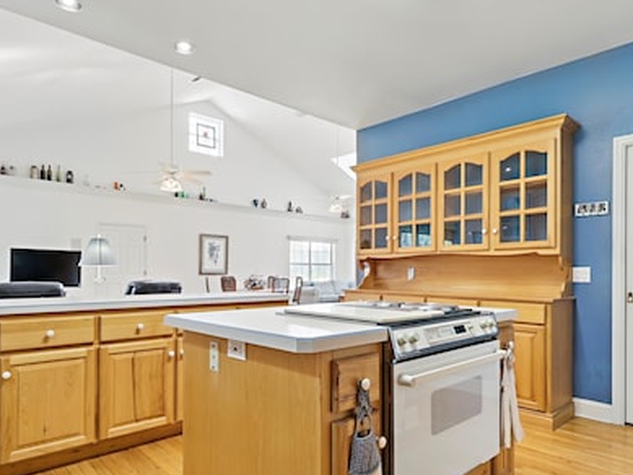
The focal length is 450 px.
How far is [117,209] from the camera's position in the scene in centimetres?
750

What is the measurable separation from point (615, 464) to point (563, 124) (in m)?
2.23

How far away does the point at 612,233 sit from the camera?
3.27 meters

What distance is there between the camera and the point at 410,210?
4.26m

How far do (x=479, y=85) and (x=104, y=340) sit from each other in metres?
3.52

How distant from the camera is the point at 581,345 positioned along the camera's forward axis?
3.34m

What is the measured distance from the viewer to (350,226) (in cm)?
1149

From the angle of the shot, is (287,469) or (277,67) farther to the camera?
(277,67)

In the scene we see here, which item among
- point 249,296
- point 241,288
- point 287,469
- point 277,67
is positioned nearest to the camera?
point 287,469

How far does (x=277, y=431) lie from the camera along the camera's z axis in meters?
1.33

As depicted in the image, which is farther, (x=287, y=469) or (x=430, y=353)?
(x=430, y=353)

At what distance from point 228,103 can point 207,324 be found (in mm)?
8029

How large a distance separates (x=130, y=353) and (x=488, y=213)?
2.80 metres

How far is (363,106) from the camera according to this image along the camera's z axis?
4.48 metres

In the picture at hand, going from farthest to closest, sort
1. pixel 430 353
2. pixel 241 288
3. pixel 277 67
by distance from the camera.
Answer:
pixel 241 288 → pixel 277 67 → pixel 430 353

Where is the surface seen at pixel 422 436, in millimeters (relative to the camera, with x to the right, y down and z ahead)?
(350, 667, 1472)

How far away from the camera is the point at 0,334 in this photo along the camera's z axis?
2092mm

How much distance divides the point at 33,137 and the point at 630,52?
734cm

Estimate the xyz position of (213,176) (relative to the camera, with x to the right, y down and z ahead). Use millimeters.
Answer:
(-2052, -1182, 9020)

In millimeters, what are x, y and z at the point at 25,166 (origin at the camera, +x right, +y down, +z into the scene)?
(-4359, -1038, 6688)

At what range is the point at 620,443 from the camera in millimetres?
2778

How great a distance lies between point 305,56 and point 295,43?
0.20 meters

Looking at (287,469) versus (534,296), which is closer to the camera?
(287,469)
